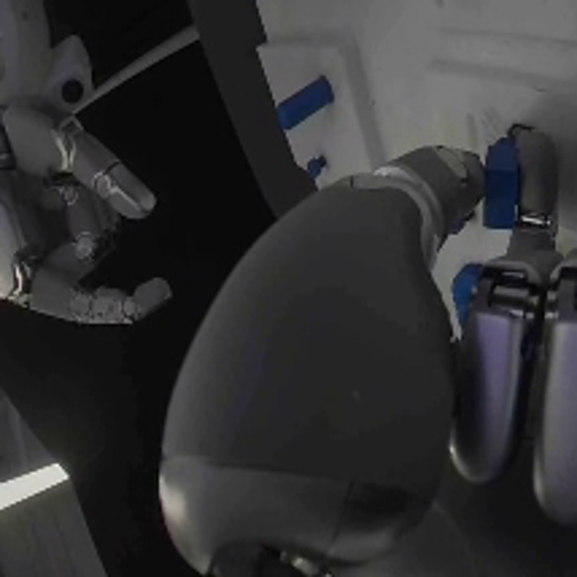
the surface at (184, 55) rearward offset from the surface at (273, 6)	94cm.
est. distance the surface at (343, 9) to the surface at (492, 41)	10cm.
closest to lens, the surface at (303, 155) or the surface at (411, 141)	The surface at (411, 141).
the surface at (564, 176)-the surface at (343, 9) closer to camera	The surface at (564, 176).
the surface at (492, 41) z-depth	10cm.
